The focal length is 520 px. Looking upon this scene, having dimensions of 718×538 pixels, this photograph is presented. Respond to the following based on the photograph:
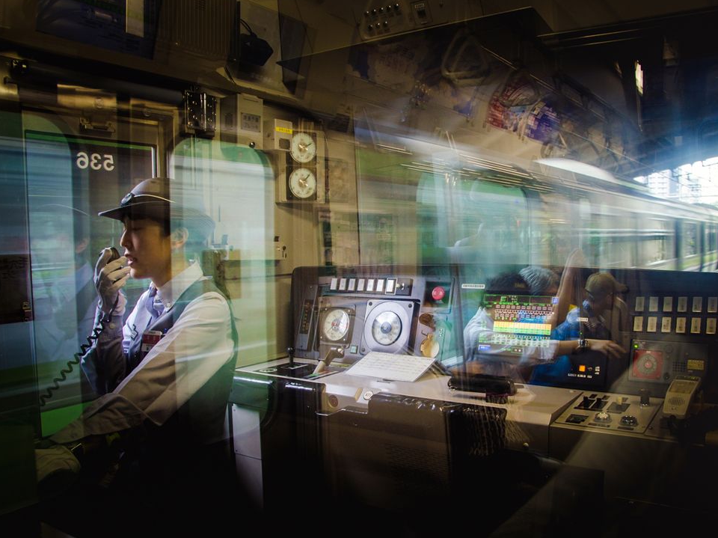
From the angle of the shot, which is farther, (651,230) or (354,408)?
(651,230)

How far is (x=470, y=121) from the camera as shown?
12.4ft

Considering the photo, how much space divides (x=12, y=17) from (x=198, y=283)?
1.43 metres

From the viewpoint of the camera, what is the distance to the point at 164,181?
2.76m

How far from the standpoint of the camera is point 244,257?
3501 millimetres

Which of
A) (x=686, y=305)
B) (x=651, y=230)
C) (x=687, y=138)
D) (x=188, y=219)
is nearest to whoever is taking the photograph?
(x=686, y=305)

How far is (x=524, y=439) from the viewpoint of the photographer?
231cm

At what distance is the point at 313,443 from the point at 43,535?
129 cm

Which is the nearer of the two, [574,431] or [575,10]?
[574,431]

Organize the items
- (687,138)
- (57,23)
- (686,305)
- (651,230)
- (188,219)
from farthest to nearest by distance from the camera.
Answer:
(651,230)
(687,138)
(188,219)
(686,305)
(57,23)

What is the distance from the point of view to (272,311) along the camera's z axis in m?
3.77

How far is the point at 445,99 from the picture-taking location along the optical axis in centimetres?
362

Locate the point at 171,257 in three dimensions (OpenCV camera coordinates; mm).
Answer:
(-1048, -67, 2893)

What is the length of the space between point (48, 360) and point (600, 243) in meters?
4.30

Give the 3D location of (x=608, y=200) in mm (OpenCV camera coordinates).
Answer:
(2298, -627, 4804)

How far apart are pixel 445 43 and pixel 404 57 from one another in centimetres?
30

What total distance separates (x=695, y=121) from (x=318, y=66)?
2.54m

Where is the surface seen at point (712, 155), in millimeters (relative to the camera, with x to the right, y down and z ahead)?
(2323, -747, 3435)

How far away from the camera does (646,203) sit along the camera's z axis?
4.78 m

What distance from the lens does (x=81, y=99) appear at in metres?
2.27

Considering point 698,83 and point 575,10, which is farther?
point 698,83

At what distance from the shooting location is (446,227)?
4.16 metres

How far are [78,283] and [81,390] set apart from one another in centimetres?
50
